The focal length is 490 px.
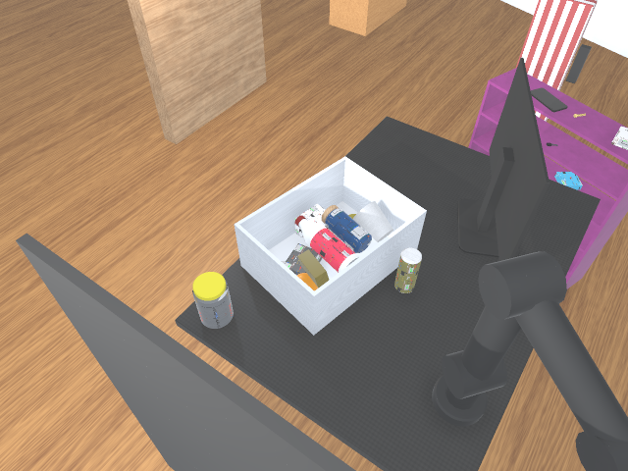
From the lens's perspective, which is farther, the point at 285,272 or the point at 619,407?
the point at 285,272

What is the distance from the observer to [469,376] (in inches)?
37.76

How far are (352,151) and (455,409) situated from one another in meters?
0.95

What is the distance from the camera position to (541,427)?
1729mm

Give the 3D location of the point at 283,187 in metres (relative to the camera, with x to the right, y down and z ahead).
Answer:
(-0.160, -0.246, 2.543)

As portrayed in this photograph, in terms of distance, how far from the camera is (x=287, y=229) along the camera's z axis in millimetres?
1419

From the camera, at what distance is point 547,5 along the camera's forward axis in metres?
2.03

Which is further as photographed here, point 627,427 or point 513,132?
point 513,132

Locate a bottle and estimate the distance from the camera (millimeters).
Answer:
(326, 244), 1234 millimeters

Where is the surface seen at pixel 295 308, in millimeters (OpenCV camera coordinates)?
(-45, 182, 1228)

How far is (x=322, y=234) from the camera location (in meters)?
1.25

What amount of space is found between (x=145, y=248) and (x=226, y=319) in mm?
1188

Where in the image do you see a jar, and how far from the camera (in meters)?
[213,299], 1.149 meters

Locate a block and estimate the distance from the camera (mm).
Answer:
[313, 268], 1222 mm

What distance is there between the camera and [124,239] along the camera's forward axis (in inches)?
90.56

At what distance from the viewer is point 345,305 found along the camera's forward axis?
1267 mm

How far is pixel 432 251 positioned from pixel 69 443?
137.9 centimetres

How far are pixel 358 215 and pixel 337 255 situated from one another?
0.18m

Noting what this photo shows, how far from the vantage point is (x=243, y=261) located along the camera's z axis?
1340mm
